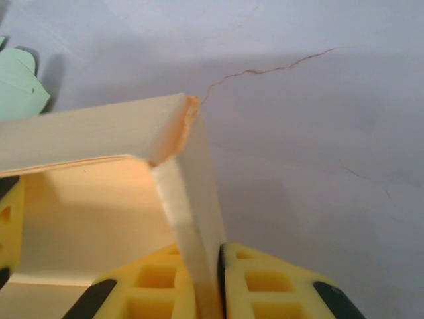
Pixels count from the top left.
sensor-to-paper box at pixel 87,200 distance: 10.8 cm
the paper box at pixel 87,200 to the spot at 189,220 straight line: 6.8 cm
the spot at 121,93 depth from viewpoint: 19.9 cm
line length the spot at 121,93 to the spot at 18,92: 14.4 cm
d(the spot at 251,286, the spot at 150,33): 19.6 cm
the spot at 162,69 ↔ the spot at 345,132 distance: 12.8 cm
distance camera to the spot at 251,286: 6.9 cm
